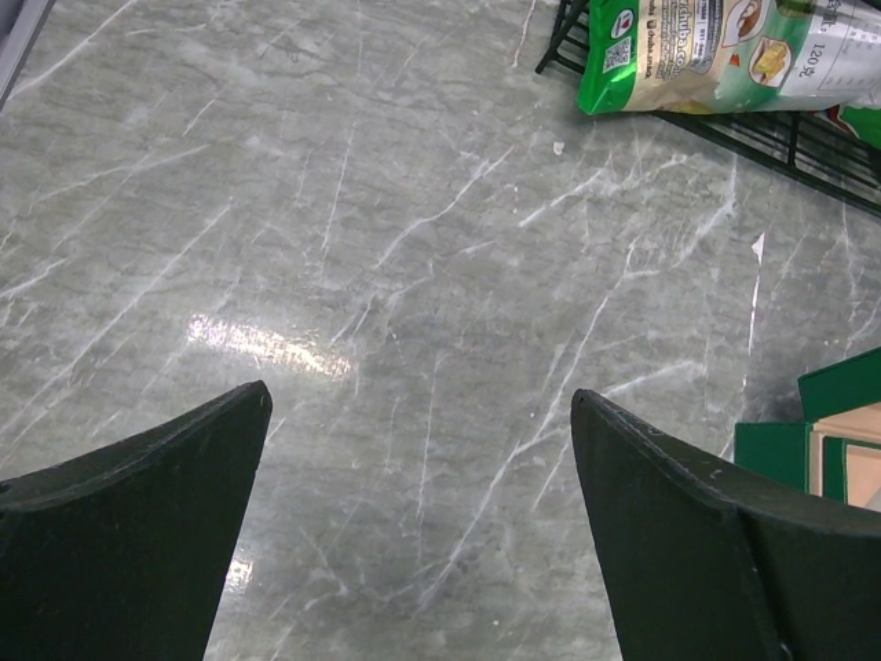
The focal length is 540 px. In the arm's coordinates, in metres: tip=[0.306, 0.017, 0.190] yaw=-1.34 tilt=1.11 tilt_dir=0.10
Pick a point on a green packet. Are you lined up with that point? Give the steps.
Green packet: at (680, 55)
Spot straight below the gripper: (352, 424)
Error right in the picture ~ 0.175 m
Error up in the picture ~ 0.218 m
Picture right, in the arm's axes = (cos(yaw), sin(yaw)) = (cos(-1.34), sin(-1.34)) = (0.229, -0.973)
Picture up, in the arm's axes = (-sin(yaw), cos(yaw)) = (0.973, 0.229)
Move = error right * picture right + error up * picture up = 0.175 * (0.229, -0.973) + 0.218 * (0.973, 0.229) = (0.252, -0.120) m
Goal = tip + move = (0.306, 0.017) + (0.252, -0.120) = (0.558, -0.103) m
Length of the move = sqrt(0.252**2 + (-0.120)**2) = 0.279 m
Lined up (within 0.02 m)? 0.279 >= 0.02, so no
